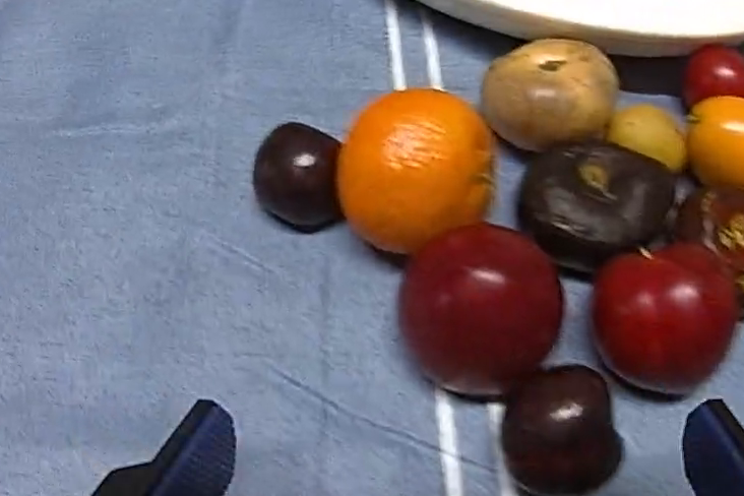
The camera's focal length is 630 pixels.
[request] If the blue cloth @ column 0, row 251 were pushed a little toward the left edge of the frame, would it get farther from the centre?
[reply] Yes
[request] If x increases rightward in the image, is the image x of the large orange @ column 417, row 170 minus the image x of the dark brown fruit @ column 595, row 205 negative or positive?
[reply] Negative
